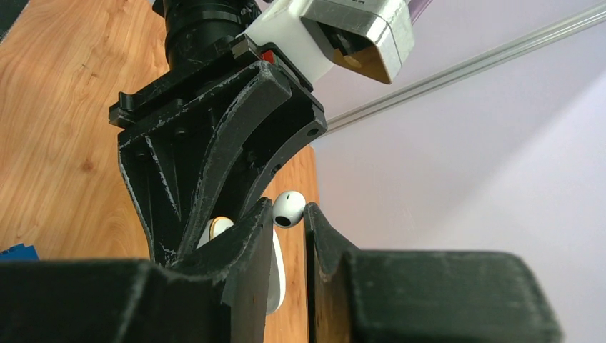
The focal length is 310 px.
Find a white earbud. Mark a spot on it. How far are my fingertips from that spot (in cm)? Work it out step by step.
Where the fingertips would meet: at (287, 207), depth ≈ 14.9 cm
White earbud: at (289, 205), depth ≈ 13.6 cm
Forward = object depth − fingertip depth = 13.6 − 14.9 = -1.3 cm
Right of the fingertips ≈ 0.1 cm
Down from the fingertips ≈ -0.2 cm
Distance = √(forward² + right² + down²) = √((-1.3)² + 0.1² + (-0.2)²) = 1.3 cm
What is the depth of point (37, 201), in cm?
30.5
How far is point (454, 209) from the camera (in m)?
0.68
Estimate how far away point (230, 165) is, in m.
0.15
